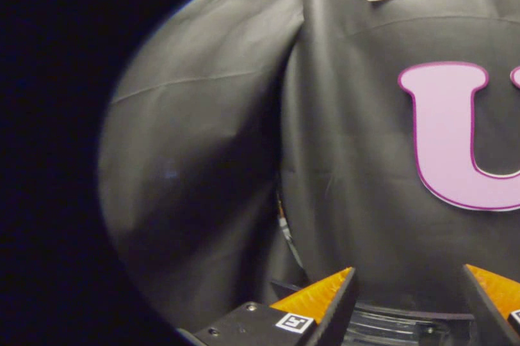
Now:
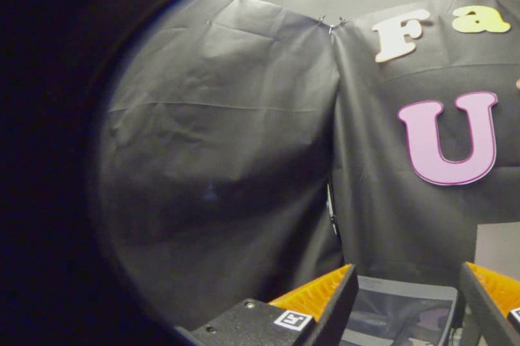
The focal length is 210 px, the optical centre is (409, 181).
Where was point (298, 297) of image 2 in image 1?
on the gripper
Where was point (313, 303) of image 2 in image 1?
on the gripper
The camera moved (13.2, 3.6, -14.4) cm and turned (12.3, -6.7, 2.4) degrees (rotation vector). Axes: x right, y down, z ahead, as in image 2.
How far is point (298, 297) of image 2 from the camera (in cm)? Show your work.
In image 1: it moves with the camera, so can't triangulate
Depth by eye ~ 8.8 cm
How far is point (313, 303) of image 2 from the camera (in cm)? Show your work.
In image 1: it moves with the camera, so can't triangulate
Depth by eye ~ 8.5 cm
